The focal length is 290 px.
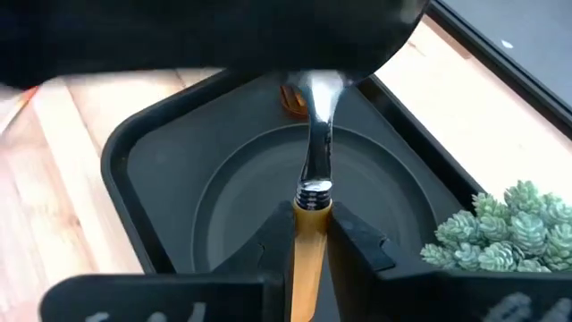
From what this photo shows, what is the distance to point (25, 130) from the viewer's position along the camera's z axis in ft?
1.208

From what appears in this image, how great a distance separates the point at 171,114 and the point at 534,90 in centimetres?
49.3

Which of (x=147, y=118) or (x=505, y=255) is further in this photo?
(x=147, y=118)

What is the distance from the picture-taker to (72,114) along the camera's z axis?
0.379 metres

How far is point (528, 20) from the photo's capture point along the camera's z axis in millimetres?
453

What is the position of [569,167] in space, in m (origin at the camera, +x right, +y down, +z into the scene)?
(0.365, 0.005, 0.368)

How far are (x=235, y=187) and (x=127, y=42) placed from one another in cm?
27.8

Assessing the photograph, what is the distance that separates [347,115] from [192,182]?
214 millimetres

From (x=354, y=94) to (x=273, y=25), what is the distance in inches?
14.56

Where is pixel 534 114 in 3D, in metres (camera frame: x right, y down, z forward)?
(0.346, -0.067, 0.398)

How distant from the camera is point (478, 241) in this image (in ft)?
0.757

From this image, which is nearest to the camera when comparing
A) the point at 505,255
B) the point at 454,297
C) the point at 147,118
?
the point at 454,297

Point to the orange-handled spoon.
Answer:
[315,152]

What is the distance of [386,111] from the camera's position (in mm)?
381

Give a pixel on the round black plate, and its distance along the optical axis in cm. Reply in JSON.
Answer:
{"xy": [233, 206], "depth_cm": 31.9}

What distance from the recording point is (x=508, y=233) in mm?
215

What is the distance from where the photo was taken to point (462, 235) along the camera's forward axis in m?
0.236

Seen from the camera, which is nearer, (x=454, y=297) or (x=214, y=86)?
(x=454, y=297)

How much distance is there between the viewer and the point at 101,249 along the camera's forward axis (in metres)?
0.313
